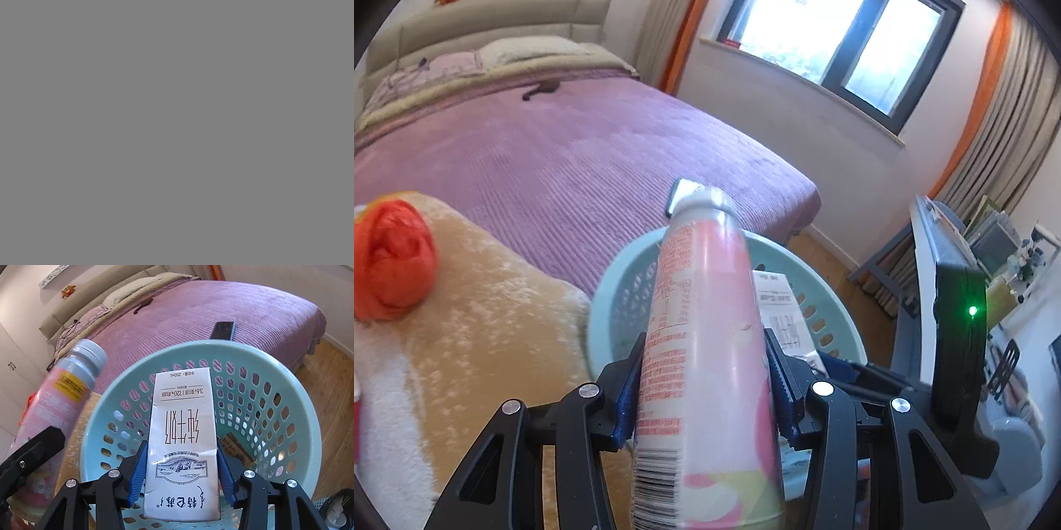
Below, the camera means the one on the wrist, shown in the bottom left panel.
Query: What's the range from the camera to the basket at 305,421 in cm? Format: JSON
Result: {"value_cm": 10.3}
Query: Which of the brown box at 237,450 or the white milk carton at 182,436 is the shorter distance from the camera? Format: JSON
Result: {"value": "white milk carton"}
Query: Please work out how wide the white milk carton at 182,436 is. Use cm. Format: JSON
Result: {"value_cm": 5.2}
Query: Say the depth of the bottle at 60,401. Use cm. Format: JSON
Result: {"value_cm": 9.0}
